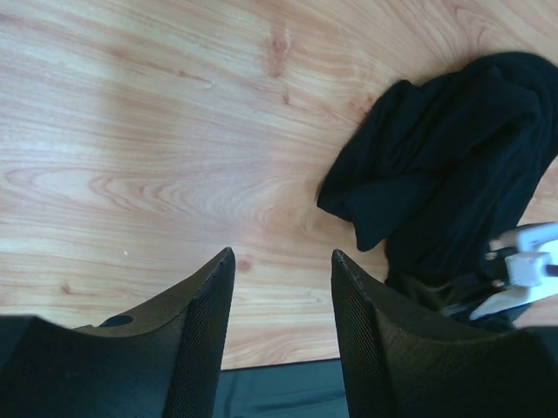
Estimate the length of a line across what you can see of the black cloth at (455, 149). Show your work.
Physical size ≈ 23.6 cm
Opposite edges: (385, 249), (524, 53)
Size in the image = √((524 − 385)² + (249 − 53)²) = 240 px
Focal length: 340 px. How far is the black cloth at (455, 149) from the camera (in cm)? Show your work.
Depth = focal length × physical size / size in the image = 340 × 23.6 / 240 = 33.4 cm
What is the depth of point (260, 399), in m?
0.36
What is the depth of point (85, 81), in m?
0.20
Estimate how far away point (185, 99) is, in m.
0.22
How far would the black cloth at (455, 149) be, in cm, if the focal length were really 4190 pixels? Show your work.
Depth = focal length × physical size / size in the image = 4190 × 23.6 / 240 = 412.0 cm
